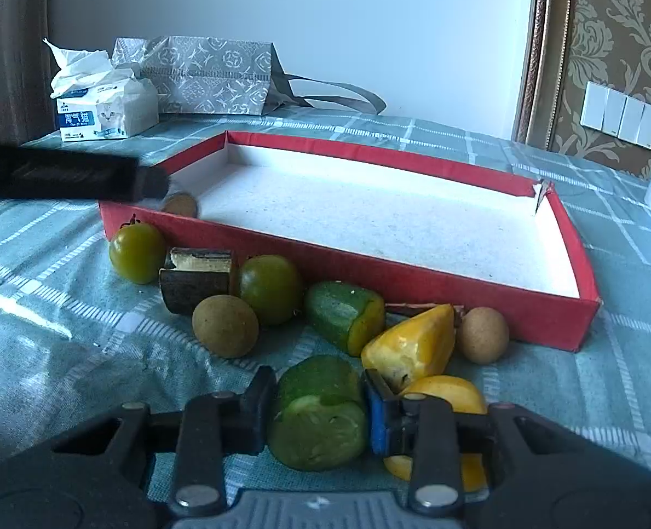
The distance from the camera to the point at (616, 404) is 16.3 cm.
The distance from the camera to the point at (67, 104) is 47.2 cm.
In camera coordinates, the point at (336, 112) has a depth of 65.1 cm.
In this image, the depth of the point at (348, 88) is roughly 64.6 cm.
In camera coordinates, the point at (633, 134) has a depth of 60.6 cm.
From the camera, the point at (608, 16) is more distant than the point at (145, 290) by 29.8 cm.
